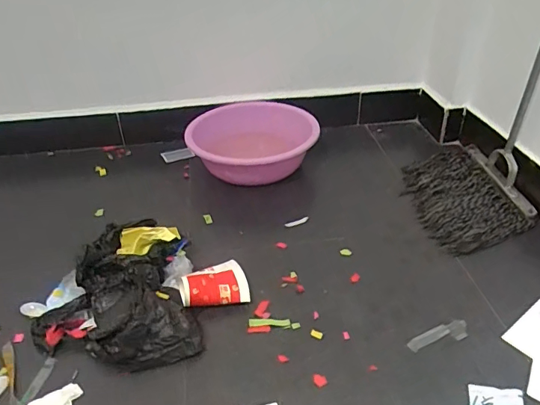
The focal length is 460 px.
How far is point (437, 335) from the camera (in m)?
0.830
